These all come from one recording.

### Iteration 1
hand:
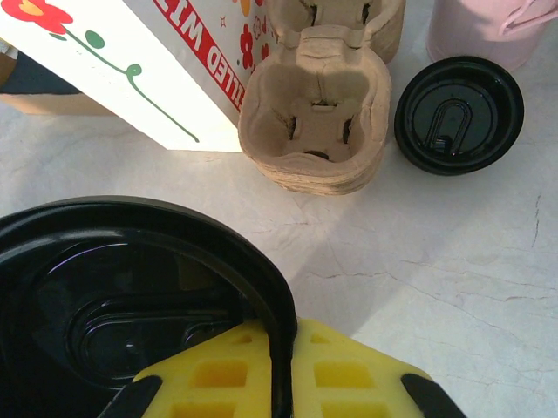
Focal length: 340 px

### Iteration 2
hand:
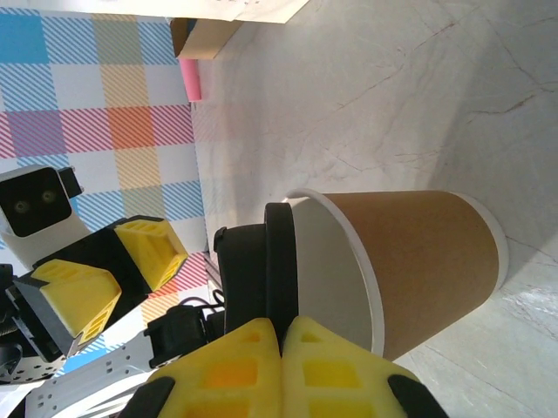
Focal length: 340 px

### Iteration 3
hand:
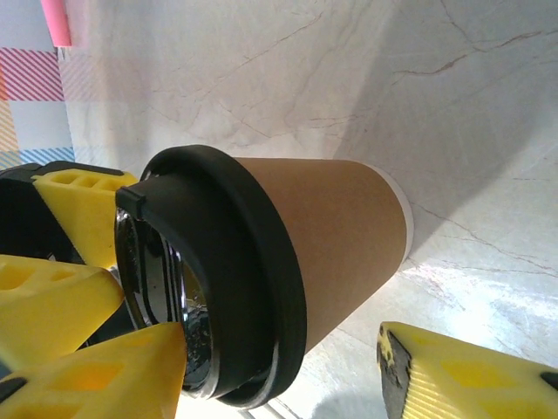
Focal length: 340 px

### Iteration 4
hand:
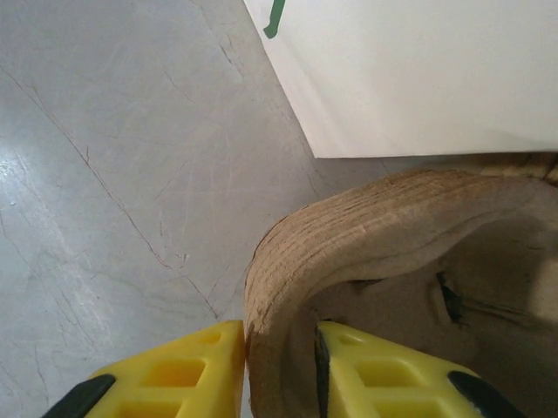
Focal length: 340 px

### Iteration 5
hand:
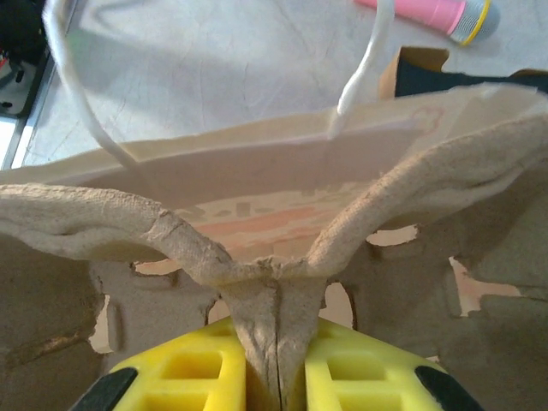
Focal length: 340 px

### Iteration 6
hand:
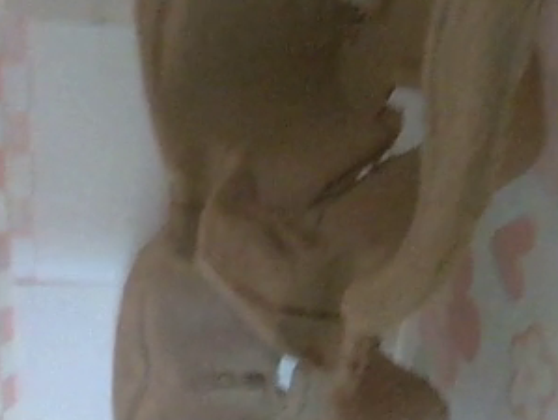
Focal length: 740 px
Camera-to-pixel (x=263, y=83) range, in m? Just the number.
0.143
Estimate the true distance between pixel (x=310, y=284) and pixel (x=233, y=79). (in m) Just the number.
0.044
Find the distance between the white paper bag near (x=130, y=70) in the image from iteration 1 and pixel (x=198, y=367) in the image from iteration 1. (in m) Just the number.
0.216
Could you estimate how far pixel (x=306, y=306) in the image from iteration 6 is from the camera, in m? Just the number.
0.122
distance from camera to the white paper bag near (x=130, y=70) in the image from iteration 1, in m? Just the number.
0.226
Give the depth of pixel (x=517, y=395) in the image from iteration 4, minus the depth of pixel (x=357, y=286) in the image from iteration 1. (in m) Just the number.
-0.176
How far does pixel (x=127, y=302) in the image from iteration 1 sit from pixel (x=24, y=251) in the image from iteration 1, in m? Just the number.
0.036
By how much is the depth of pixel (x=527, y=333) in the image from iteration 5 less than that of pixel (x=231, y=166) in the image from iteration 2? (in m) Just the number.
0.407
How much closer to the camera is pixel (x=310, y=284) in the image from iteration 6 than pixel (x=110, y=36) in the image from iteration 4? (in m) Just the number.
0.026
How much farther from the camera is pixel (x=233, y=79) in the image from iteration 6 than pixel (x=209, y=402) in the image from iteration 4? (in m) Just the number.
0.085
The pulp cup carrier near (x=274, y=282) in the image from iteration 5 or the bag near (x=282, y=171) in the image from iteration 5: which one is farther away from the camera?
bag
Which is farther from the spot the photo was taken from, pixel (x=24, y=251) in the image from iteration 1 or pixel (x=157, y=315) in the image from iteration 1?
pixel (x=157, y=315) in the image from iteration 1
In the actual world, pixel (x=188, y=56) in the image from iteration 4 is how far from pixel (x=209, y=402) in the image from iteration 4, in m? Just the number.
0.143
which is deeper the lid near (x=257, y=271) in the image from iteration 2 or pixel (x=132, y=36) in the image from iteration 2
pixel (x=132, y=36) in the image from iteration 2
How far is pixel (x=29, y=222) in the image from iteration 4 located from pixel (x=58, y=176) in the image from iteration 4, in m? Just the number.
0.026
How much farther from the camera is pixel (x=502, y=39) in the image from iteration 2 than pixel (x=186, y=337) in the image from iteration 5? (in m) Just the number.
0.072
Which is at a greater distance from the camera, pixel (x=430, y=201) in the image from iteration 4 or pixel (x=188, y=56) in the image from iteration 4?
pixel (x=188, y=56) in the image from iteration 4
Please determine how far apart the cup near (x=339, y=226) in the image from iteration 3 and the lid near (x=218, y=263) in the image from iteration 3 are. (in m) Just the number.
0.047
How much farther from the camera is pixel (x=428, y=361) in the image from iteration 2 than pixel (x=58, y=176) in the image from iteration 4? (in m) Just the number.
0.063
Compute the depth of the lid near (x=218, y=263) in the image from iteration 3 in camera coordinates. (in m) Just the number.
0.081
